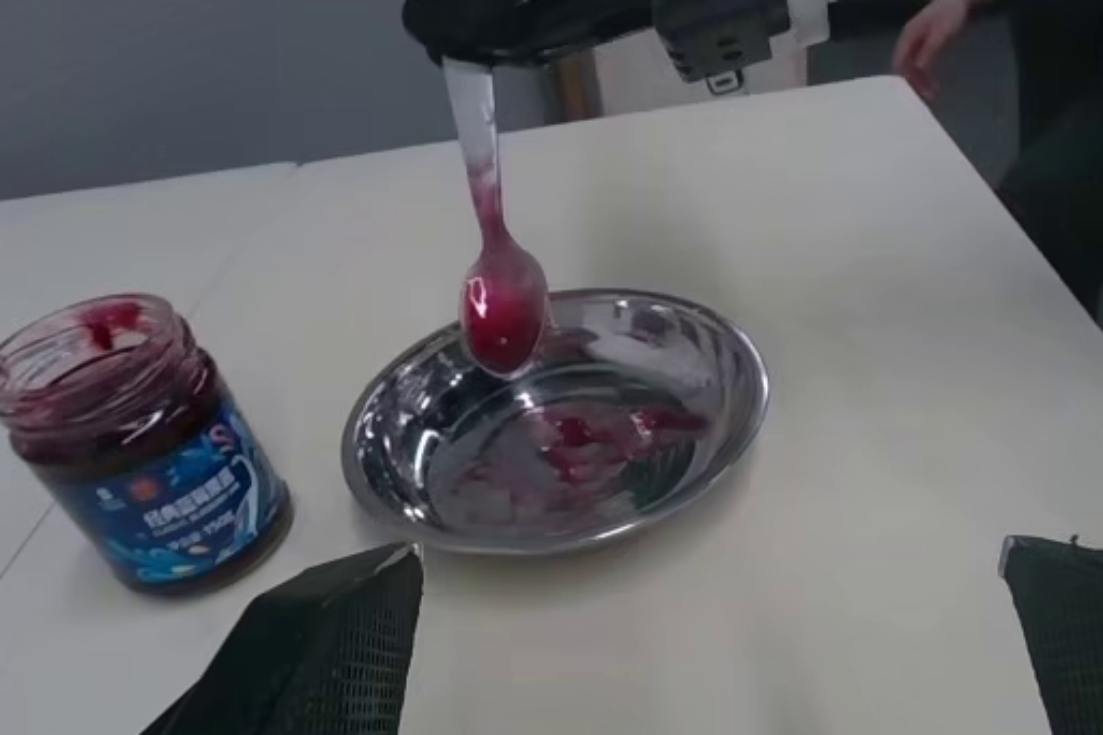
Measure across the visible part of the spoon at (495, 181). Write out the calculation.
Physical size ≈ 8.9 cm
Edges: (488, 69), (509, 375)
Size in the image = √((509 - 488)² + (375 - 69)²) = 307 px
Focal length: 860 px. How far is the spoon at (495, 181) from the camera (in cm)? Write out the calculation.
Depth = focal length × physical size / size in the image = 860 × 8.9 / 307 = 24.9 cm
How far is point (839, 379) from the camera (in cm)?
31.0
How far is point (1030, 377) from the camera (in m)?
0.30
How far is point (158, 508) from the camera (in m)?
0.24
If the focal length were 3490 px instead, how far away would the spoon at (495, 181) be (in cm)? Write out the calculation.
Depth = focal length × physical size / size in the image = 3490 × 8.9 / 307 = 101.2 cm
